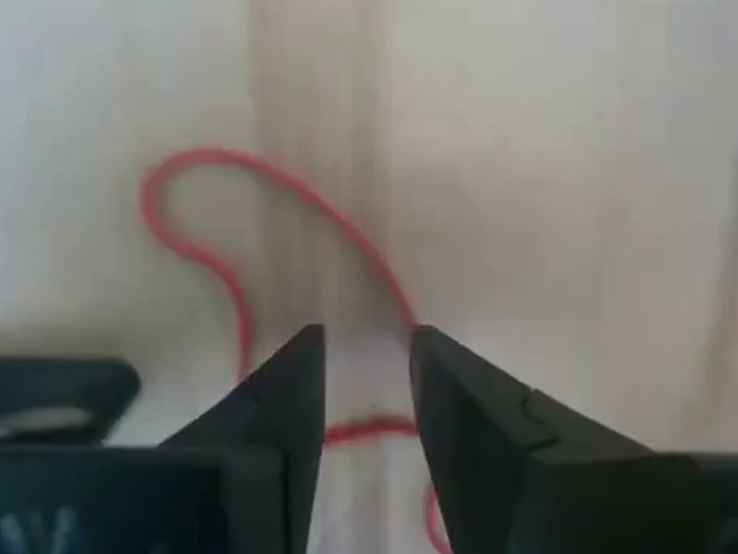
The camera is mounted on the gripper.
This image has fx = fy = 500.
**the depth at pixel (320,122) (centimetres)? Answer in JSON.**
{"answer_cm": 9.4}

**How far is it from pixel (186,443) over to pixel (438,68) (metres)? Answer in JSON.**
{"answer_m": 0.077}

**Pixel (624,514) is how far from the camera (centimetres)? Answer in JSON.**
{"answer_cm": 4.6}

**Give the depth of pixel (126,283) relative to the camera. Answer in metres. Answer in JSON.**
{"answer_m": 0.097}

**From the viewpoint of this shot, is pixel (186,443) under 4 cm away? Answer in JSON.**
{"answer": false}

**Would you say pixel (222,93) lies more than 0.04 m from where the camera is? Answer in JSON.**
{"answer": true}

